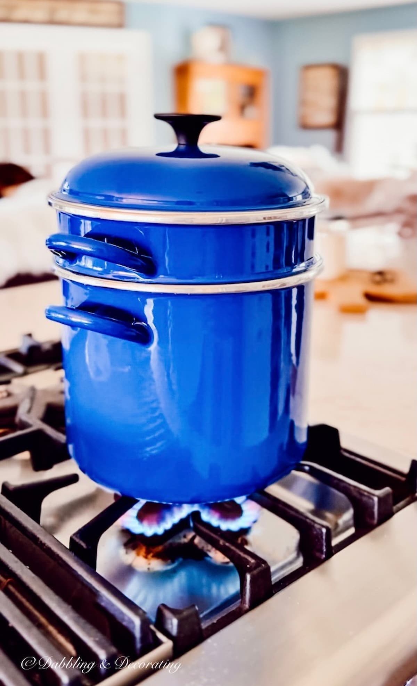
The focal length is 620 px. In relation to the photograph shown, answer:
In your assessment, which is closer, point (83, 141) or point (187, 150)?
point (187, 150)

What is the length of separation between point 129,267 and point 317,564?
246 mm

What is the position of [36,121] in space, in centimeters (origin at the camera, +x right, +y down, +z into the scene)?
(-142, -183, 515)

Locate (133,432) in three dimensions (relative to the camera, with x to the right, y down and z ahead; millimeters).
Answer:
(-52, 62, 435)

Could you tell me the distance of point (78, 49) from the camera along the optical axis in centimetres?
520

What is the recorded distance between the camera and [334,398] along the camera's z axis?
748 millimetres

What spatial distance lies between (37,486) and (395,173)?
18.6 feet

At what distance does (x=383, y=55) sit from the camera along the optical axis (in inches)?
231

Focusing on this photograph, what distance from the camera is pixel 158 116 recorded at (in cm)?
45

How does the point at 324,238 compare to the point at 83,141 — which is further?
the point at 83,141

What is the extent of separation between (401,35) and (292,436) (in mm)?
6174

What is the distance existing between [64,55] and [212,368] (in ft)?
17.8

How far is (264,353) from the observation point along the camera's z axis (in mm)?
435

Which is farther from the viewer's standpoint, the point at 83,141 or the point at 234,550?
the point at 83,141

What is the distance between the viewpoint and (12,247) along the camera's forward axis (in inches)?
54.3

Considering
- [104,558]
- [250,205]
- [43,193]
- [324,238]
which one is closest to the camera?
[250,205]

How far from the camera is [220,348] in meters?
0.42

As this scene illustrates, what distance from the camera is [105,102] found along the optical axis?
543 centimetres

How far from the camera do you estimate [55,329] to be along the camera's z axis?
97 cm

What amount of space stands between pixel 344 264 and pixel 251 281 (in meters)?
0.82

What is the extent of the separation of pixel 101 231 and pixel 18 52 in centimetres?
531

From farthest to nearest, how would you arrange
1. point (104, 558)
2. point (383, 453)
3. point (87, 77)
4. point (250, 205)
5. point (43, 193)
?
point (87, 77)
point (43, 193)
point (383, 453)
point (104, 558)
point (250, 205)

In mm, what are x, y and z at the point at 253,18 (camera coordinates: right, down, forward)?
(451, -3279, 6285)
